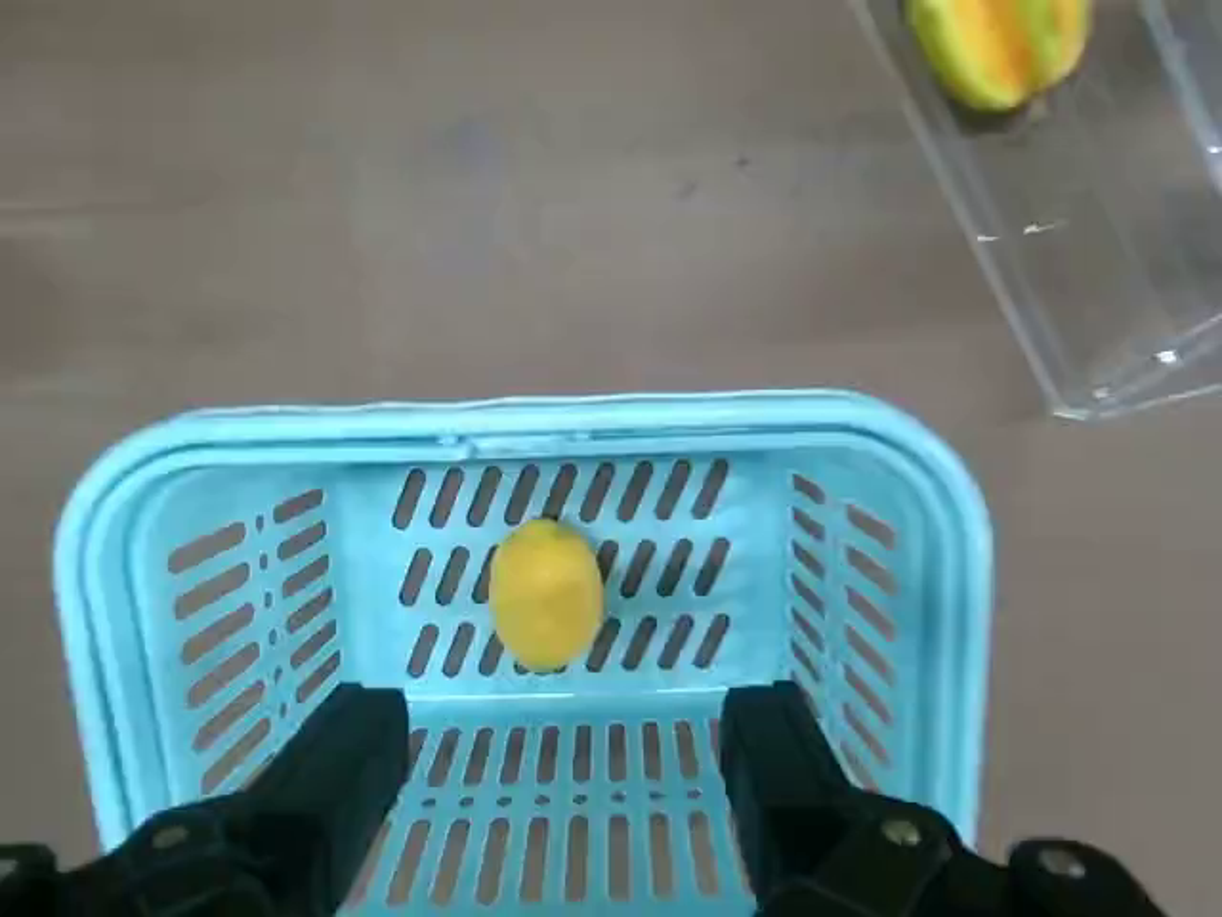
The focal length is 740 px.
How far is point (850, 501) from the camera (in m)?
0.321
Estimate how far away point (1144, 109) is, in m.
0.392
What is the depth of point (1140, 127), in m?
0.394
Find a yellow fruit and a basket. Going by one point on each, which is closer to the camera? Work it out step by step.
Yellow fruit: at (545, 587), depth: about 38.1 cm
Basket: at (256, 558), depth: about 34.2 cm
Compare the depths: 34.2 < 38.1
Closer to the camera: basket
